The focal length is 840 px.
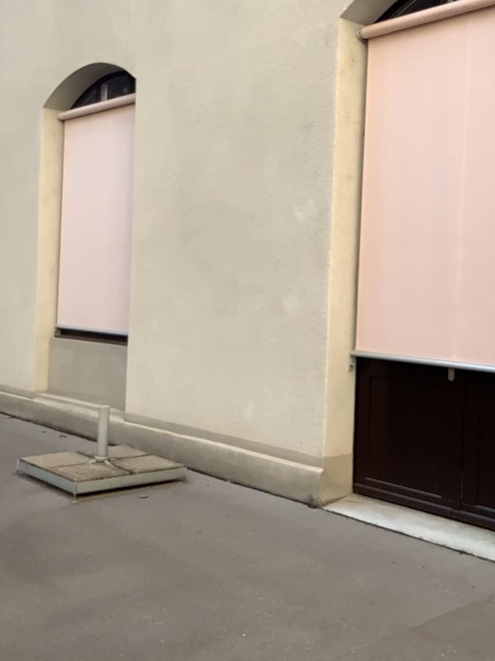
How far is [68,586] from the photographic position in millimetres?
3874

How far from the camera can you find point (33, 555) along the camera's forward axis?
4.28m

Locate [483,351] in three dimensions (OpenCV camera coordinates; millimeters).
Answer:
(1334, 120, 4691)

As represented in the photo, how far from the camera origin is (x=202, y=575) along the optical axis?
13.3 feet

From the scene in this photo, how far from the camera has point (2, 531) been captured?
462 centimetres

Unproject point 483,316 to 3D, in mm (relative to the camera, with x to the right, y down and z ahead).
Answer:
(1350, -80, 4742)

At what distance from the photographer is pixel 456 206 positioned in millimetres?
4863

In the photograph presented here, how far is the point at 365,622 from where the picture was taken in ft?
11.6

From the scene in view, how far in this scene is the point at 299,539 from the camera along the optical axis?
4.64 m

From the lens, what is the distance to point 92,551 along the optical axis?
4.34 m

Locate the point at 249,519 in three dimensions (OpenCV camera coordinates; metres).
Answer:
(0.01, 1.11, 4.99)

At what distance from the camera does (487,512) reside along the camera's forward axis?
15.7 ft
